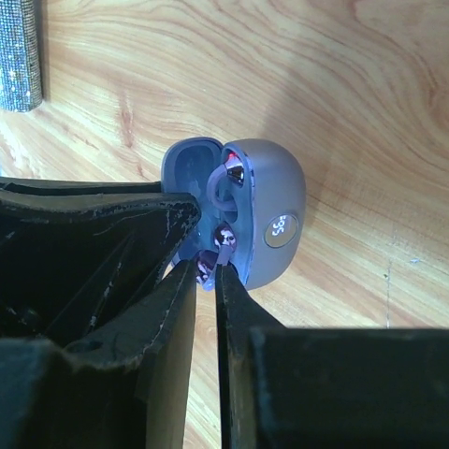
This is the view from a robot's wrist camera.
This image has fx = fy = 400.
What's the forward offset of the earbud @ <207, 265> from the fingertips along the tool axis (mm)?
8 millimeters.
